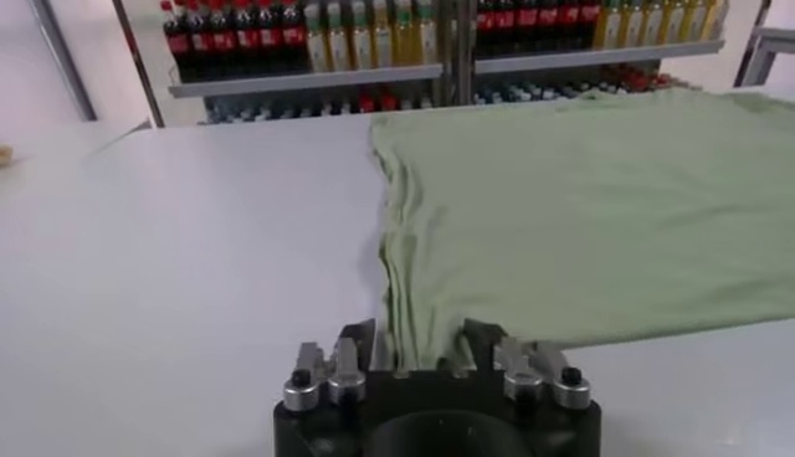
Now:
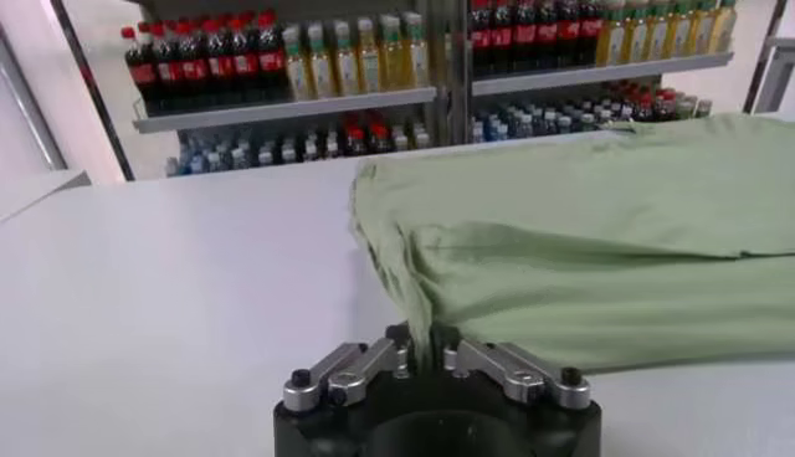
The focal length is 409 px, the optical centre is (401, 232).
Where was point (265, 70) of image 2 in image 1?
[287, 43]
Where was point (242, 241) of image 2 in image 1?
[280, 165]
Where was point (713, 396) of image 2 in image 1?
[571, 245]
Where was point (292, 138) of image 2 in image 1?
[309, 108]
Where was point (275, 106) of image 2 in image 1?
[295, 76]
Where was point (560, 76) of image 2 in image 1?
[559, 58]
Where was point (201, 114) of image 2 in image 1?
[229, 82]
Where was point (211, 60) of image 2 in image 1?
[239, 32]
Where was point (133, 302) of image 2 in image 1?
[210, 195]
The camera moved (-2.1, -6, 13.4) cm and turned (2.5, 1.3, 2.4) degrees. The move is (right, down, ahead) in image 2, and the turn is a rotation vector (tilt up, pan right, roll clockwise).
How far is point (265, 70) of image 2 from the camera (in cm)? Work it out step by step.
Same point in image 1: (287, 43)
Lens distortion: small
Corrected for the turn = (287, 43) rotated by (-2.5, -1.3, -2.4) degrees = (272, 68)
Shift in x = 272 - 265 = 7 px, too small to triangulate
Estimated depth ≈ 116.6 cm
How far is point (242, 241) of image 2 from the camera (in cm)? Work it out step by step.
Same point in image 1: (280, 165)
Lens distortion: small
Corrected for the turn = (280, 165) rotated by (-2.5, -1.3, -2.4) degrees = (268, 188)
Shift in y = 188 - 241 = -53 px
Pixels from centre = 188 - 232 = -44 px
Depth = (focal length * move down - pixels from centre * move ahead) / shift = (409 * (-6) - (-44) * 13.4) / (-53) = (-2454 - (-589.6)) / (-53) = -1864.4 / (-53) = 35.2 cm
